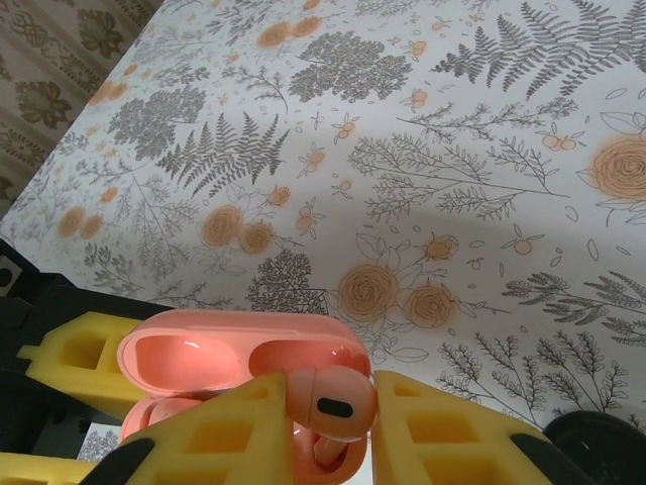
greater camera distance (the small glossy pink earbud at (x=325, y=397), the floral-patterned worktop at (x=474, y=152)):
floral-patterned worktop
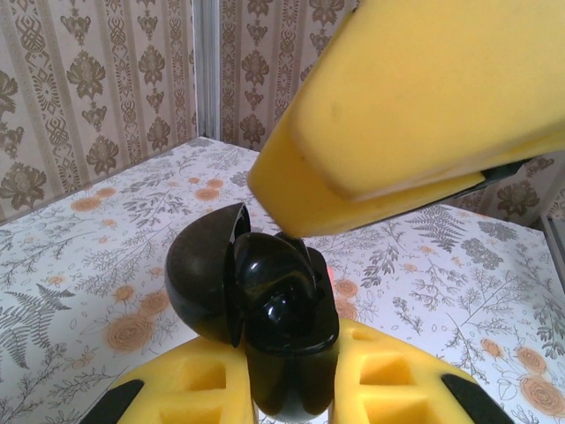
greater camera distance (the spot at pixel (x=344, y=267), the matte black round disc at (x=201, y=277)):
spot at pixel (x=344, y=267)
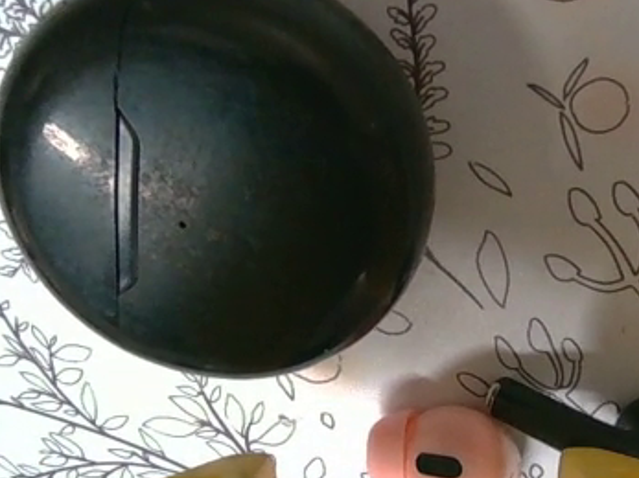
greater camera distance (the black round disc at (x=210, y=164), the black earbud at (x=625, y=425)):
black earbud
